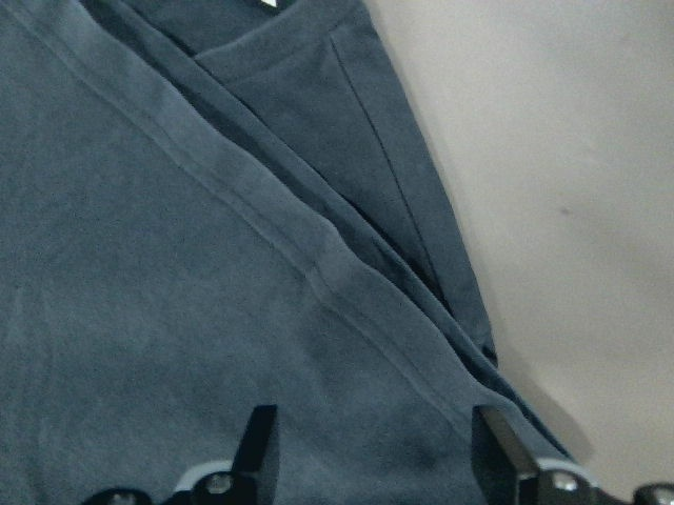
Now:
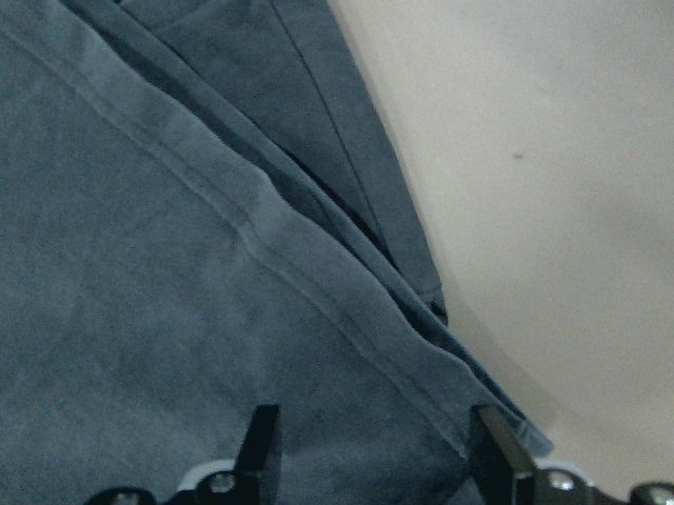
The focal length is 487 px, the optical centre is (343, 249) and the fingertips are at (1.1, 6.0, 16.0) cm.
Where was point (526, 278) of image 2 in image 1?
[573, 328]
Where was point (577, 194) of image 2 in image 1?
[621, 249]
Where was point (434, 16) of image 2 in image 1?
[488, 77]
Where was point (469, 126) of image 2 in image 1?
[520, 182]
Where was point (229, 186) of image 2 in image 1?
[297, 235]
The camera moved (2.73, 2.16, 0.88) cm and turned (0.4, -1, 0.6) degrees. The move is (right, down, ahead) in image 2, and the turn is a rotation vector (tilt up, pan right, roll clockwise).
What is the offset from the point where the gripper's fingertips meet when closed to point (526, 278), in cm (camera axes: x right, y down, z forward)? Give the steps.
Match in image 1: (573, 328)
Lens distortion: small
Corrected for the turn = (573, 328) rotated by (-0.4, 1, -0.6) degrees = (585, 330)
Disparity in x = 585 - 526 = 59 px
Pixels from centre = 585 - 343 = 242 px
Depth = (focal length · move right - pixels from centre · move ahead) / disparity = (487 · 2.73 - 242 · 0.88) / 59 = (1329.51 - 212.96) / 59 = 1116.55 / 59 = 18.9 cm
Right of the camera = (x - centre x) · depth / focal length = (526 - 343) · 18.9 / 487 = 7.1 cm
Down from the camera = (y - centre y) · depth / focal length = (278 - 249) · 18.9 / 487 = 1.1 cm
From the fingertips = (right, down, depth) - fingertips = (7.1, 1.1, 18.9) - (1.1, 6.0, 16.0) = (6.0, -4.9, 2.9) cm
If I closed now, would that point be between the fingertips? no
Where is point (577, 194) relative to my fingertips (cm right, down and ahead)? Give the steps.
Match in image 1: (621, 249)
Lens distortion: small
Corrected for the turn = (621, 249) rotated by (-0.4, 1, -0.6) degrees = (632, 249)
Disparity in x = 632 - 577 = 55 px
Pixels from centre = 632 - 343 = 289 px
Depth = (focal length · move right - pixels from centre · move ahead) / disparity = (487 · 2.73 - 289 · 0.88) / 55 = (1329.51 - 254.32) / 55 = 1075.19 / 55 = 19.5 cm
Right of the camera = (x - centre x) · depth / focal length = (577 - 343) · 19.5 / 487 = 9.4 cm
Down from the camera = (y - centre y) · depth / focal length = (194 - 249) · 19.5 / 487 = -2.2 cm
From the fingertips = (right, down, depth) - fingertips = (9.4, -2.2, 19.5) - (1.1, 6.0, 16.0) = (8.3, -8.2, 3.5) cm
If I closed now, would that point be between the fingertips? no
